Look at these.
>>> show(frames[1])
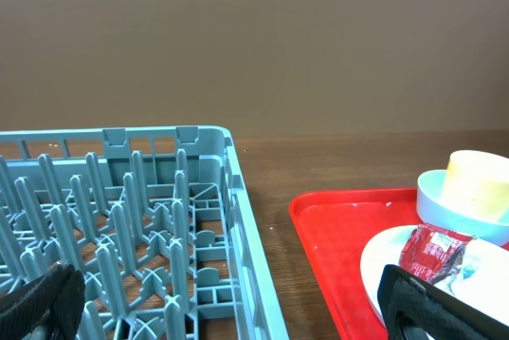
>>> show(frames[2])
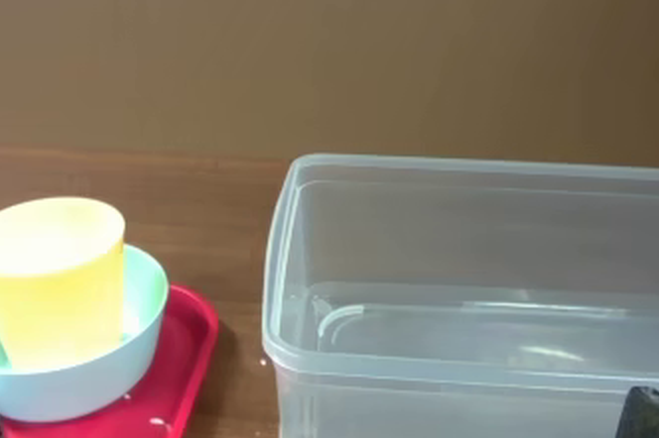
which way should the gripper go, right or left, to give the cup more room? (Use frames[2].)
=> right
